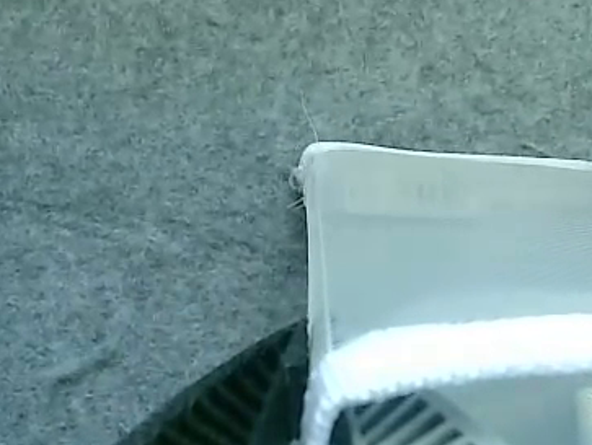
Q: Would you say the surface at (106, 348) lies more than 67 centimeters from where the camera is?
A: no
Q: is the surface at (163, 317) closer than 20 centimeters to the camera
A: no
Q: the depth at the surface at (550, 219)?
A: ~28.2 centimeters
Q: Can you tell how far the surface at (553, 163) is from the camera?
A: ~29.3 centimeters
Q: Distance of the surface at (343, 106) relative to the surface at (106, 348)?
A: ~13.6 centimeters
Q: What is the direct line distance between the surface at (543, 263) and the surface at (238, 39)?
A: ~15.4 centimeters
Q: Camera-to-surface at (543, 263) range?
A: ~27.8 centimeters
